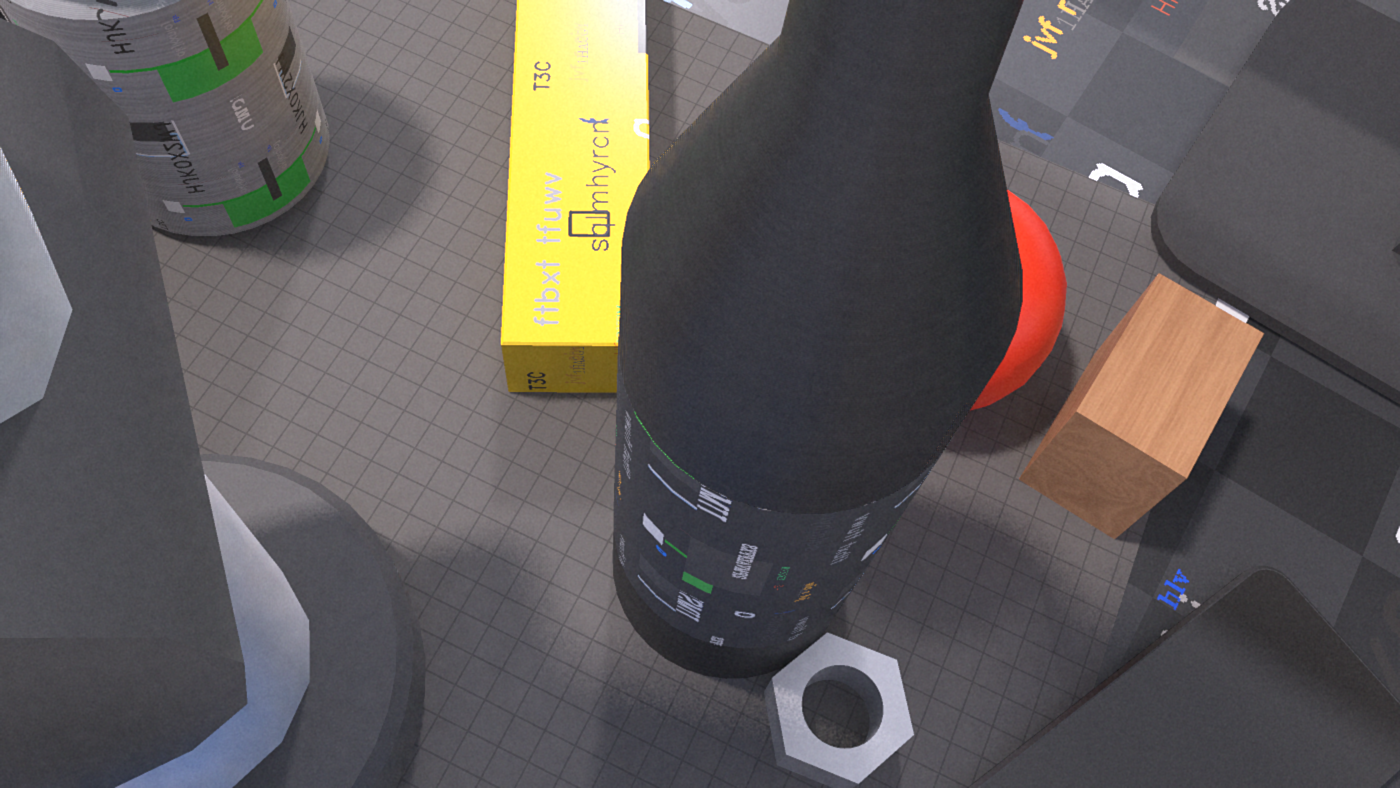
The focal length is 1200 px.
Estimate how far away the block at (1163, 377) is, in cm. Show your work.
True size ≈ 8.2 cm
Opposite edges: (1079, 517), (1209, 302)
Apparent size = sqrt((1209 - 1079)^2 + (517 - 302)^2) = 251 px
Depth = focal length * true size / apparent size = 1200 * 8.2 / 251 = 39.2 cm
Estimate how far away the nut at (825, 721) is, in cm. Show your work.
True size ≈ 4.7 cm
Opposite edges: (777, 764), (895, 659)
Apparent size = sqrt((895 - 777)^2 + (764 - 659)^2) = 158 px
Depth = focal length * true size / apparent size = 1200 * 4.7 / 158 = 35.7 cm
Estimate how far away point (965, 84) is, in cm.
16.1
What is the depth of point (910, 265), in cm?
18.6
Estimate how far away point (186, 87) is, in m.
0.359
